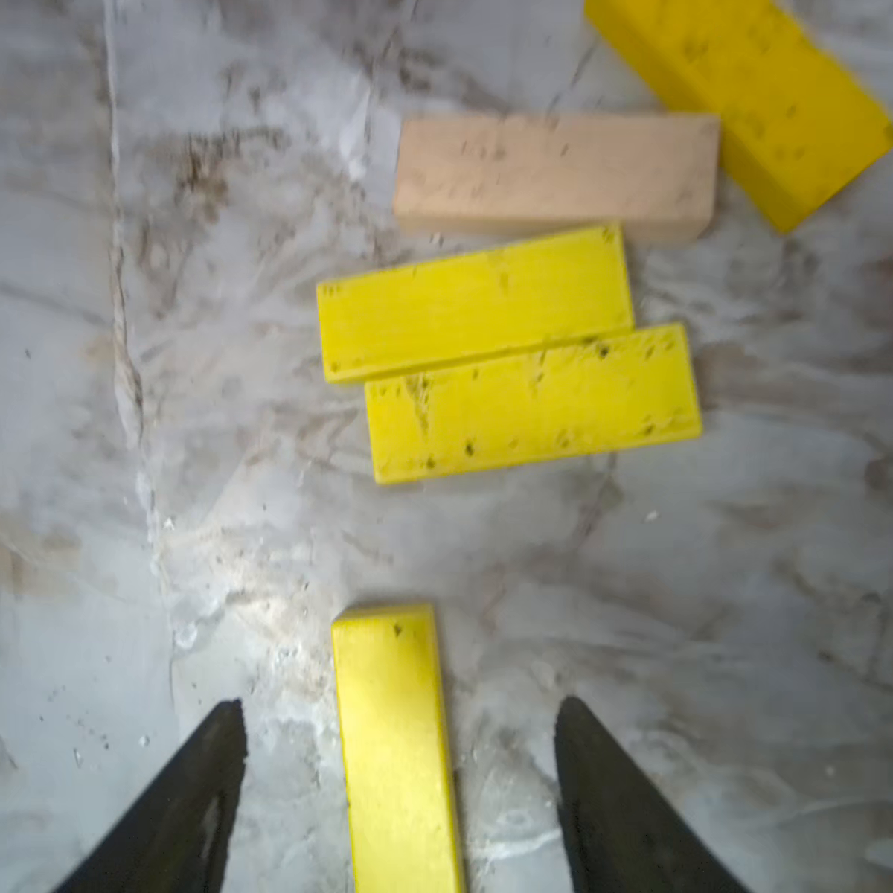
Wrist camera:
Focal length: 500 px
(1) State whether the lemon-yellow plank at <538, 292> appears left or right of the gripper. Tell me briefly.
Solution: The lemon-yellow plank at <538, 292>? right.
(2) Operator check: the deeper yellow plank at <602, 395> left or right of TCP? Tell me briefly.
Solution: My answer: right.
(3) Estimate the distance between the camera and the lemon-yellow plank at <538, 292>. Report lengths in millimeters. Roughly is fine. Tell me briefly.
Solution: It's about 143 mm away.
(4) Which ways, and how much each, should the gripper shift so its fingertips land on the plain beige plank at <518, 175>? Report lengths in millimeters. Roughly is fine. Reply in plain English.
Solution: Roughly 33 mm to the right, 88 mm up and 102 mm forward.
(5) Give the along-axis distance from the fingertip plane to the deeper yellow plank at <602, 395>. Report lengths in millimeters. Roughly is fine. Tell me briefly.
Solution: About 66 mm, forward only.
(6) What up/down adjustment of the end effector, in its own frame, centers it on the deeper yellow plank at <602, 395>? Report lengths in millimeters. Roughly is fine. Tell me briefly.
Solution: Move the gripper 38 mm up.
